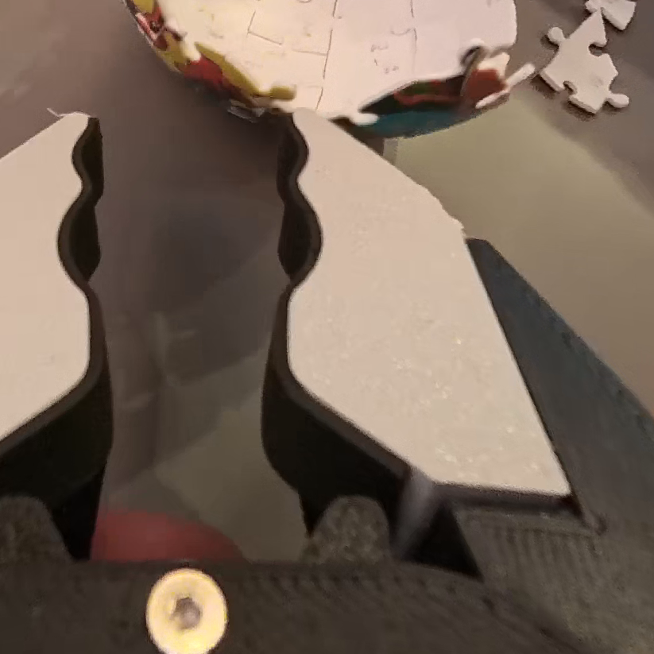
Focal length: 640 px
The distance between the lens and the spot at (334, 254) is 9.1 cm.
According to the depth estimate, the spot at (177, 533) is 16.8 cm from the camera.
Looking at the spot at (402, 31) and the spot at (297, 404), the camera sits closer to the spot at (297, 404).
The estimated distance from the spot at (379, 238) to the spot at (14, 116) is 13.1 cm.
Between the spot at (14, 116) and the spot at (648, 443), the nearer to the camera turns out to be the spot at (648, 443).
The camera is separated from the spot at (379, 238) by 9.5 cm.
